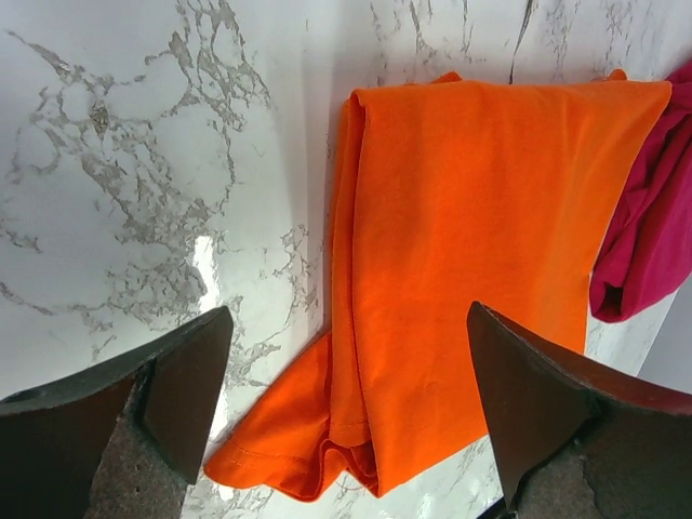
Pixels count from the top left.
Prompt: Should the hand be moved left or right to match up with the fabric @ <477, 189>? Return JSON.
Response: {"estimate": "right"}

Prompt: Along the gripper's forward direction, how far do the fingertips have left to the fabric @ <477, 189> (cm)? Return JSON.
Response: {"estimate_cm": 5.5}

